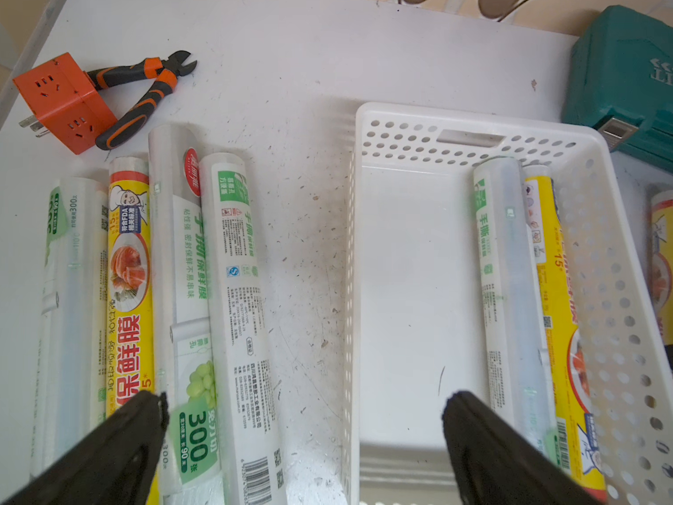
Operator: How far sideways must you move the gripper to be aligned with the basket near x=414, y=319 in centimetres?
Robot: right: 11.4 centimetres
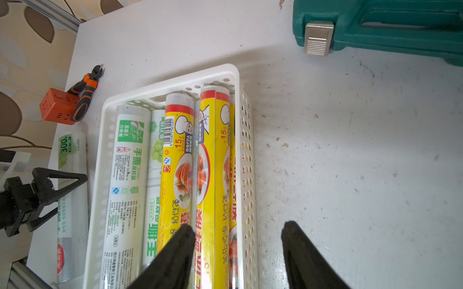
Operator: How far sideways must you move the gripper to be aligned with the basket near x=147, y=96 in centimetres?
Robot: left: 13.7 centimetres
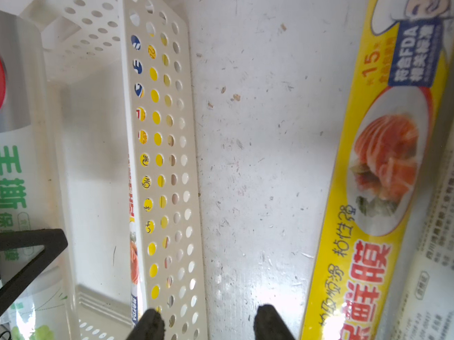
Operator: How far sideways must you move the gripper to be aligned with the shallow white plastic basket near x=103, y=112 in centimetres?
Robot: left: 11.9 centimetres
